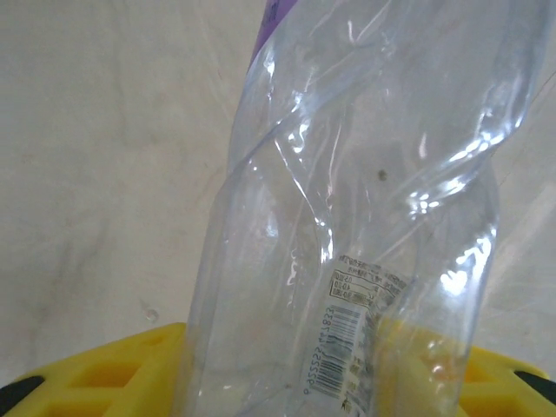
Q: Verify: the spot at (128,217) has smaller depth from the camera than the spot at (141,357). (Y/N)
A: N
Q: Depth to the spot at (102,274), please.
A: Roughly 14.2 centimetres from the viewpoint.
Q: From the camera, how far is the spot at (188,181)?
A: 14.1 centimetres from the camera.
Q: depth check: the spot at (106,139) beyond the spot at (520,142)? (Y/N)
A: Y
Q: what depth is the spot at (382,68) at
A: It's 13.5 centimetres away.
